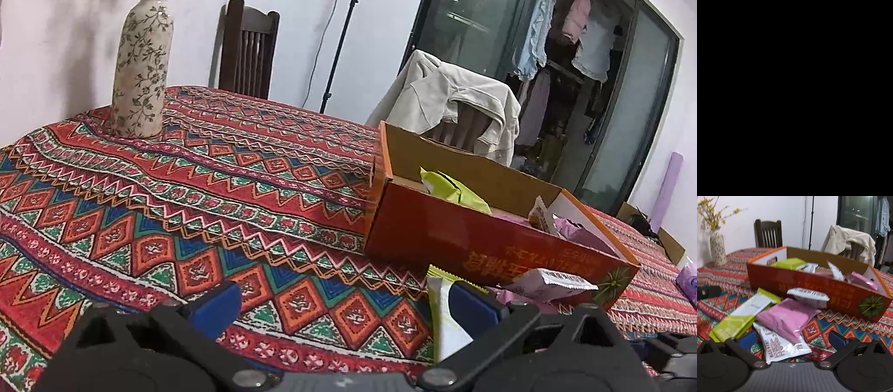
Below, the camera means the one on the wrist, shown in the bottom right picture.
Distance from point (748, 289) to the orange cardboard box at (808, 285)? (in m) Just the number.
0.159
Distance from point (848, 331) to point (799, 352)? (in m) Just the number.
0.102
Distance from point (764, 309) to point (776, 260)? (in m) Just the number.
0.234
Distance from point (865, 305) to point (770, 317)? (in m) Just the number.
0.178
